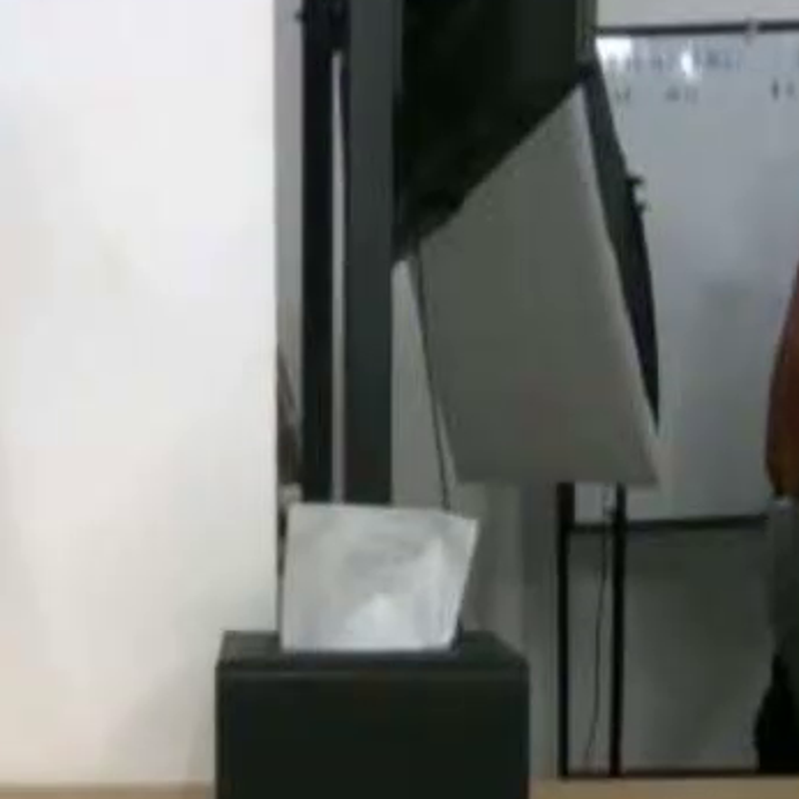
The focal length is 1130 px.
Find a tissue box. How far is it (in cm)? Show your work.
Pixel: (347, 749)
Edges: (215, 743), (527, 743)
Span in pixels = 527 - 215 = 312 px
Physical span: about 19.9 cm
Distance from the camera = focal length * physical span / span in pixels = 1130 * 19.9 / 312 = 72.1 cm
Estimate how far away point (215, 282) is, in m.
0.87
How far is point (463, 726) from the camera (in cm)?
71.8
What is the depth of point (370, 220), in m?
1.01
